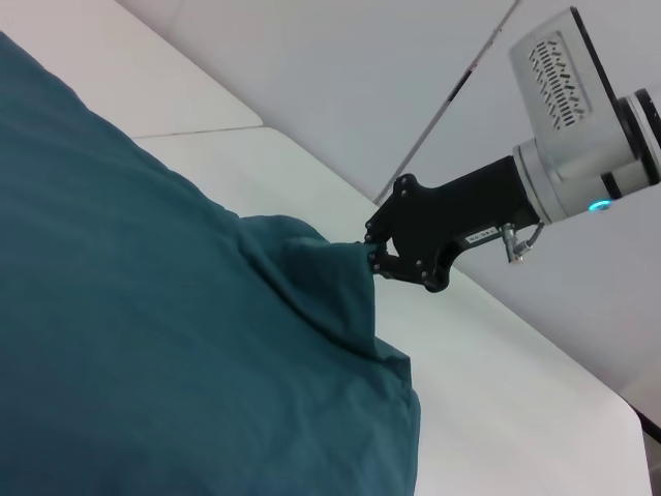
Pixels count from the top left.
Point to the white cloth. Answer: Not in the image
